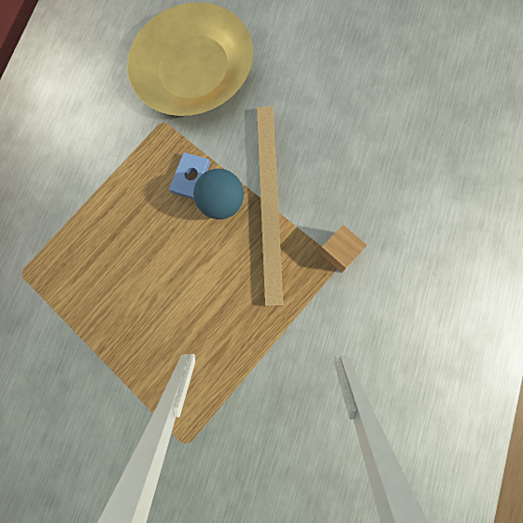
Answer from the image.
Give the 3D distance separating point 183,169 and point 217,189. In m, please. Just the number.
0.099
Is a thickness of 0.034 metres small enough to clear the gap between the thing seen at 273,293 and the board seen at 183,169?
Yep.
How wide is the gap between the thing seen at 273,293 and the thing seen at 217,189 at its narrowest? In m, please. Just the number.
0.024
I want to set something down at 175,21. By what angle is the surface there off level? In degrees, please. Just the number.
27
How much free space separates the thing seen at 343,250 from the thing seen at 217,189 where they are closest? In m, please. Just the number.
0.120
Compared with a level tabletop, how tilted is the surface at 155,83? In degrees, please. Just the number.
23
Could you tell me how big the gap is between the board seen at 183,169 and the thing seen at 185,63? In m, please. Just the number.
0.053
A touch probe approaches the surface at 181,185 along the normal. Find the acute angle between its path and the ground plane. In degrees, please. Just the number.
90
